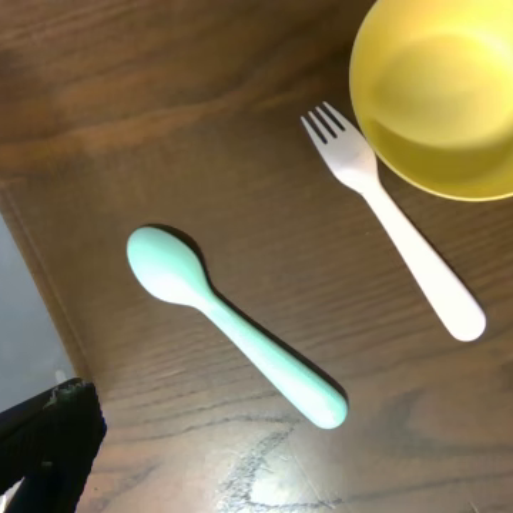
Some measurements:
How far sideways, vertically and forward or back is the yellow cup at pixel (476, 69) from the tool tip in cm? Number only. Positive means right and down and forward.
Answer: (9, -6, 21)
